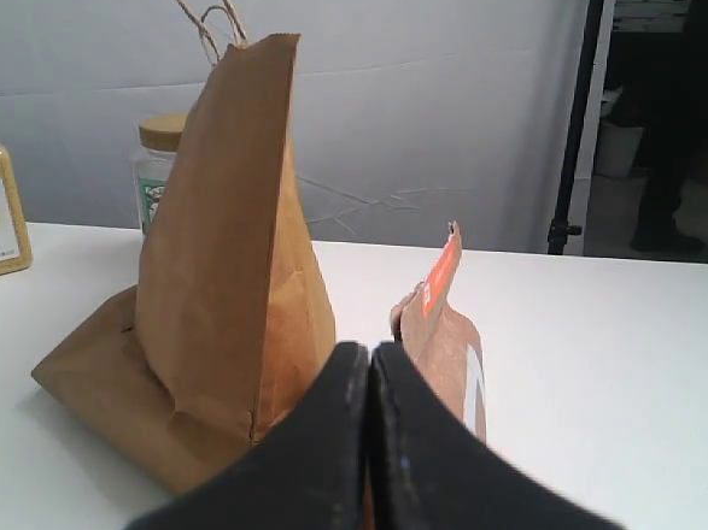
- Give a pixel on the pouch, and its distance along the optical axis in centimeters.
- [444, 334], 30.3 centimeters
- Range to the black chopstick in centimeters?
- Not in this picture.
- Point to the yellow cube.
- Not in this picture.
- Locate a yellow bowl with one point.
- Not in view.
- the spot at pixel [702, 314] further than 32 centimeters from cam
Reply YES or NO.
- YES.
